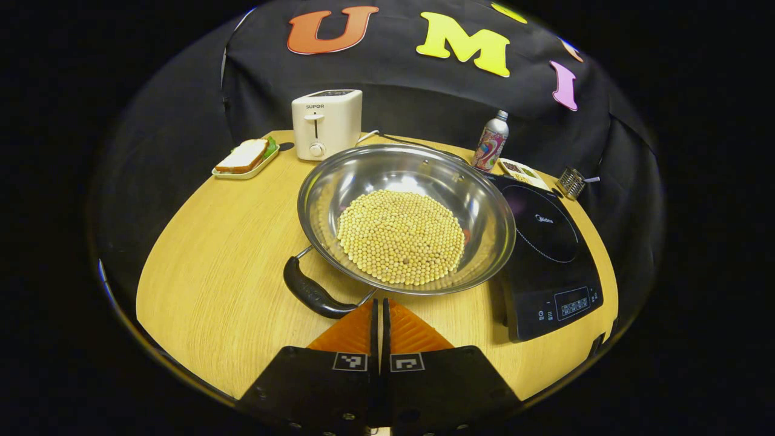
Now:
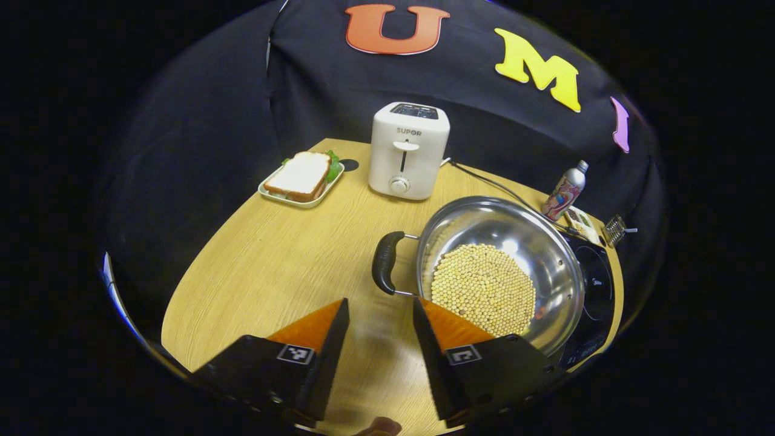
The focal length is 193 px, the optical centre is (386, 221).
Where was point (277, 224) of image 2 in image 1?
[225, 193]
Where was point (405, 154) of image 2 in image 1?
[316, 123]
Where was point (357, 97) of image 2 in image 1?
[295, 92]
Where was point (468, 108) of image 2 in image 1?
[393, 87]
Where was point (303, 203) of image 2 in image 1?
[243, 174]
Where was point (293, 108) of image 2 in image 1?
[244, 109]
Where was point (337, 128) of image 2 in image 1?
[281, 121]
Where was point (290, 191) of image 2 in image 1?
[234, 167]
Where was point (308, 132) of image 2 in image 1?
[257, 128]
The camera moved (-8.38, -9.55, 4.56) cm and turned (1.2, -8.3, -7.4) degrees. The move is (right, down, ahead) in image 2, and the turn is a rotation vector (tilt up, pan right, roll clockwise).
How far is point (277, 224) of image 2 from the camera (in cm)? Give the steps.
Same point in image 1: (225, 193)
Lens distortion: too large to triangulate
Estimated depth ≈ 26.6 cm
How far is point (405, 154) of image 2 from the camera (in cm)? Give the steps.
Same point in image 1: (316, 123)
Lens distortion: too large to triangulate
Estimated depth ≈ 26.3 cm
